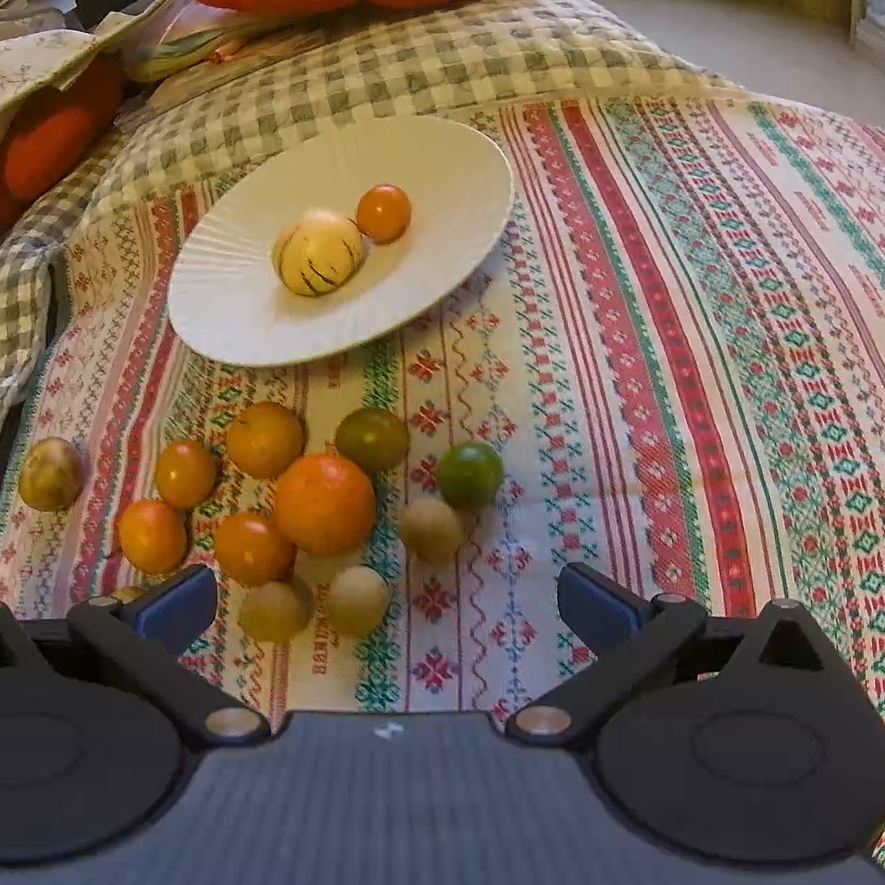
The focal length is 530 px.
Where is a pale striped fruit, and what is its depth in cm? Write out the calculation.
Position in the image: (318, 251)
Opposite edges: (280, 281), (356, 225)
Size in the image = √((356 − 280)² + (281 − 225)²) = 94 px
Physical size ≈ 5.3 cm
Depth = focal length × physical size ÷ size in the image = 530 × 5.3 ÷ 94 = 29.9 cm
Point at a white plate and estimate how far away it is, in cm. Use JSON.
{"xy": [448, 171], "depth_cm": 28.3}
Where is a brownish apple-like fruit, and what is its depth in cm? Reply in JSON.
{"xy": [51, 473], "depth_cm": 28.6}
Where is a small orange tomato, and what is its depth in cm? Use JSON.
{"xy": [383, 211], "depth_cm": 28.6}
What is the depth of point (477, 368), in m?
0.248
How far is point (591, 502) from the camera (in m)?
0.203
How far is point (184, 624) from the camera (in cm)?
10.7
